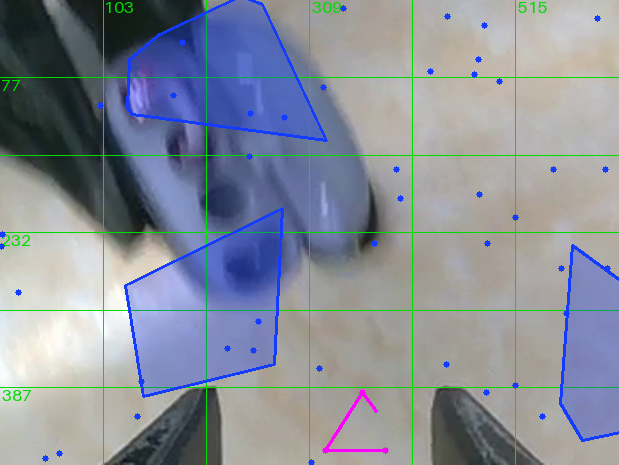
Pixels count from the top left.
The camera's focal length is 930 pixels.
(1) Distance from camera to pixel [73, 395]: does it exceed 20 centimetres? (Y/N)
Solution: Y
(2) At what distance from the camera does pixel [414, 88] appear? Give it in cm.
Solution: 52.9
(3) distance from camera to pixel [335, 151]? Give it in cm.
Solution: 20.7
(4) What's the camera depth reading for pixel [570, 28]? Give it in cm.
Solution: 53.5
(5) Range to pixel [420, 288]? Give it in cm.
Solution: 48.1
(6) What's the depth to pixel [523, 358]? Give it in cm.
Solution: 46.0
